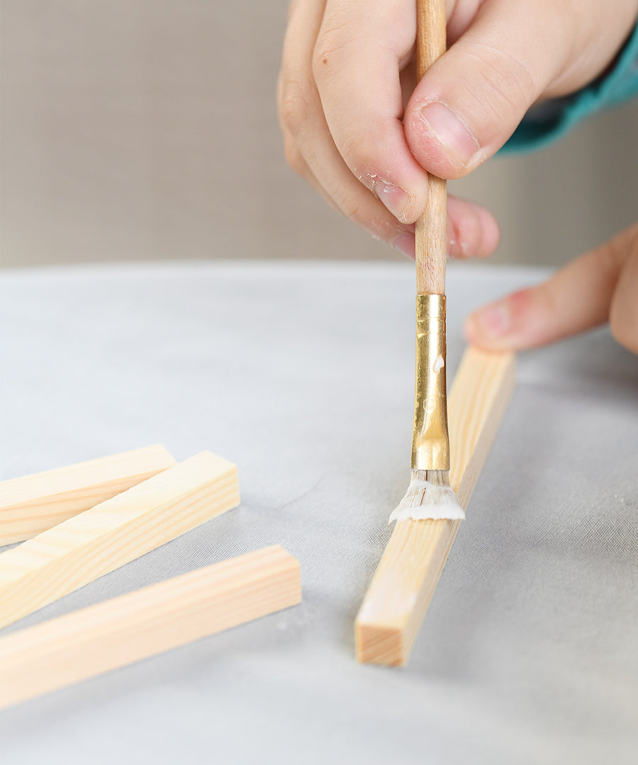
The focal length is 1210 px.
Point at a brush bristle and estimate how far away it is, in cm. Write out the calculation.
Pixel: (429, 499)
Opposite edges: (390, 516), (454, 493)
Size in the image = sqrt((454 - 390)^2 + (516 - 493)^2) = 68 px
Physical size: about 1.3 cm
Distance from the camera = focal length * physical size / size in the image = 1210 * 1.3 / 68 = 23.1 cm
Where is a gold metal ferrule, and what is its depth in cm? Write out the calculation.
Pixel: (430, 386)
Opposite edges: (430, 295), (430, 469)
Size in the image = 469 - 295 = 174 px
Physical size: about 3.6 cm
Distance from the camera = focal length * physical size / size in the image = 1210 * 3.6 / 174 = 25.0 cm
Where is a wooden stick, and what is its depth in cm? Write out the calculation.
Pixel: (432, 536)
Opposite edges: (373, 662), (502, 355)
Size in the image = sqrt((502 - 373)^2 + (662 - 355)^2) = 333 px
Physical size: about 6.4 cm
Distance from the camera = focal length * physical size / size in the image = 1210 * 6.4 / 333 = 23.3 cm
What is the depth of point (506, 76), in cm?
25.9
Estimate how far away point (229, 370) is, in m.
0.325
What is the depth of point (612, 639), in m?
0.217
